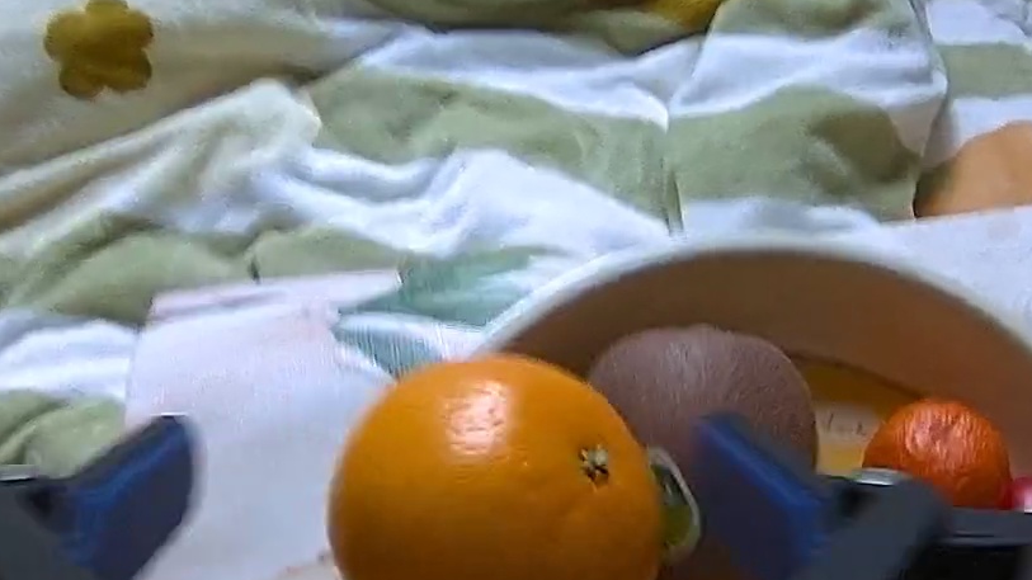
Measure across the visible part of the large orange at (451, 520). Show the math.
True size ≈ 5.4 cm
Edge pixels: (329, 520), (660, 520)
Size in the image = 660 − 329 = 331 px
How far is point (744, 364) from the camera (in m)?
0.185
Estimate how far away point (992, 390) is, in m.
0.207
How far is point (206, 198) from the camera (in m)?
0.497
